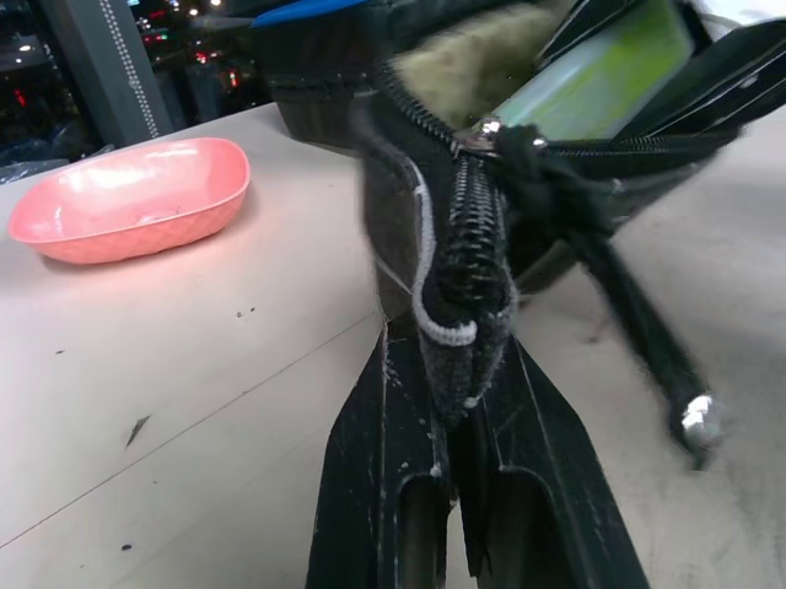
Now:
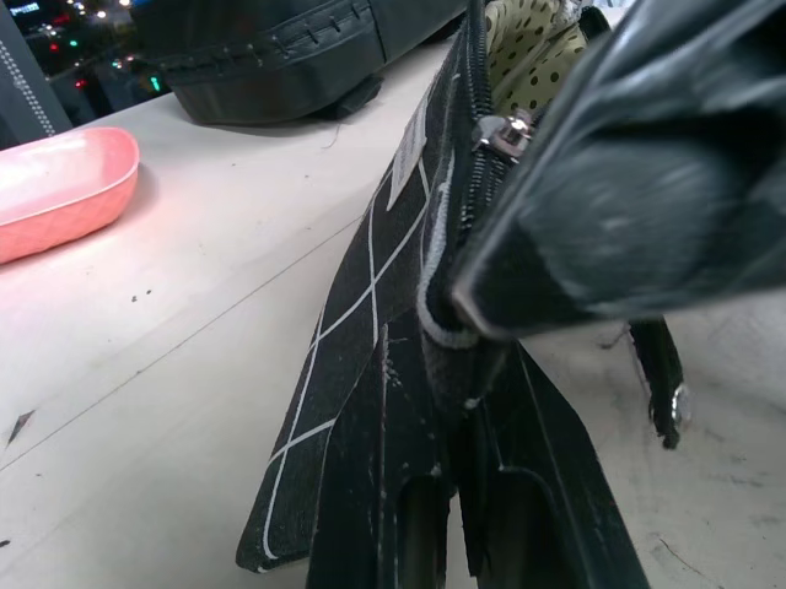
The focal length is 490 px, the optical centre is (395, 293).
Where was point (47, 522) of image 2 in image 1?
[164, 531]
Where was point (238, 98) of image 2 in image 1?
[342, 121]
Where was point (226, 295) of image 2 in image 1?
[327, 324]
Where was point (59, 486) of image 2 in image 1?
[174, 497]
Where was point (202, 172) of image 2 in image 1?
[301, 190]
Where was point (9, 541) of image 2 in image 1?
[130, 546]
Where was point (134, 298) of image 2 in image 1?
[239, 314]
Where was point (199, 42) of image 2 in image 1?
[313, 65]
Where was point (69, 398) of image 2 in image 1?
[180, 408]
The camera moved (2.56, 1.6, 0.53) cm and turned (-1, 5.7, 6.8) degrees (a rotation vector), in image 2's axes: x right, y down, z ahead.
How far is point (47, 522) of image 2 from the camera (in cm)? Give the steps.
Match in image 1: (164, 531)
Lens distortion: small
With the camera's turn undone = (164, 531) rotated by (1, -5.7, -6.8) degrees = (135, 562)
Parallax in x = 135 - 47 = 88 px
Pixels from centre = 135 - 395 = -260 px
Depth = (focal length * move right - pixels from centre * move ahead) / parallax = (490 * 2.56 - (-260) * 0.53) / 88 = (1254.4 - (-137.8)) / 88 = 1392.2 / 88 = 15.8 cm
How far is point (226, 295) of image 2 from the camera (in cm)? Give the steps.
Match in image 1: (327, 324)
Lens distortion: small
With the camera's turn undone = (327, 324) rotated by (1, -5.7, -6.8) degrees = (280, 327)
Parallax in x = 280 - 226 = 54 px
Pixels from centre = 280 - 395 = -115 px
Depth = (focal length * move right - pixels from centre * move ahead) / parallax = (490 * 2.56 - (-115) * 0.53) / 54 = (1254.4 - (-60.95)) / 54 = 1315.35 / 54 = 24.4 cm
